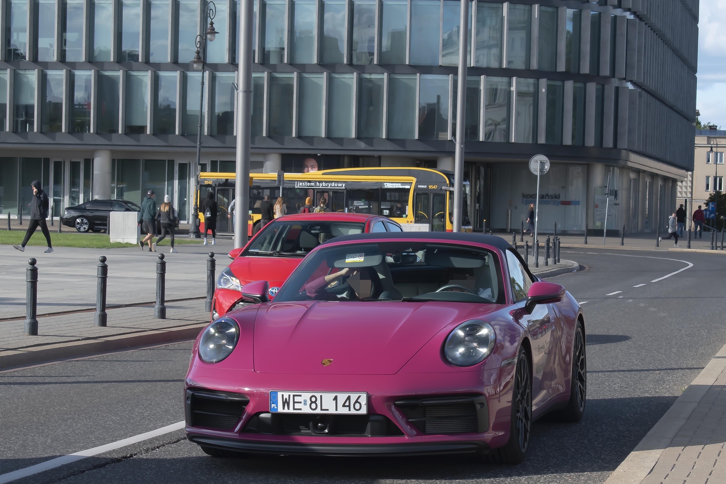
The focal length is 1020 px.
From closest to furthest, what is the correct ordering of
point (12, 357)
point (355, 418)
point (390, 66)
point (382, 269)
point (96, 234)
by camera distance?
1. point (355, 418)
2. point (382, 269)
3. point (12, 357)
4. point (96, 234)
5. point (390, 66)

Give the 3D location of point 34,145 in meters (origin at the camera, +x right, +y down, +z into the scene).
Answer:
(-17.85, -5.23, 56.06)

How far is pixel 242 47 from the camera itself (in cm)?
1606

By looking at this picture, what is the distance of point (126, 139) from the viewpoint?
55327mm

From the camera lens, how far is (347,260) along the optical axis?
660 cm

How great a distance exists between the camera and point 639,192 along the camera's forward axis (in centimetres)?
6676

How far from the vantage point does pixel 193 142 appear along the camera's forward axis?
54.6m

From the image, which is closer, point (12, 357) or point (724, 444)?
point (724, 444)

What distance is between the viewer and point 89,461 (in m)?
5.80

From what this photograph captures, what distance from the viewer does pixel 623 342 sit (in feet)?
40.0

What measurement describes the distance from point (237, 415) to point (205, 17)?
167ft

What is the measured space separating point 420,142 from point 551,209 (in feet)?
32.6

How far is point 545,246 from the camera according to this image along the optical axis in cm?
3360

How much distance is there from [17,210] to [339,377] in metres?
57.5

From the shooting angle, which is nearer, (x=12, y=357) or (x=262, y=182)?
(x=12, y=357)

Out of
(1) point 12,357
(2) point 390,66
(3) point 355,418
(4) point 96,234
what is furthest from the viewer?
(2) point 390,66

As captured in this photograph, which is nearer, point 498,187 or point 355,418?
point 355,418

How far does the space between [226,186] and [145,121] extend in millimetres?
11852

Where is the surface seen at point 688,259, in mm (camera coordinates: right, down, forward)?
(11714, 643, 36435)

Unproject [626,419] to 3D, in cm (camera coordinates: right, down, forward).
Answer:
(191, 128, 733)

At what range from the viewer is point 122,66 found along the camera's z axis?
55.1 m

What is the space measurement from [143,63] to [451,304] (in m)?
51.6

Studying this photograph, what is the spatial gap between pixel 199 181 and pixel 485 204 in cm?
2017
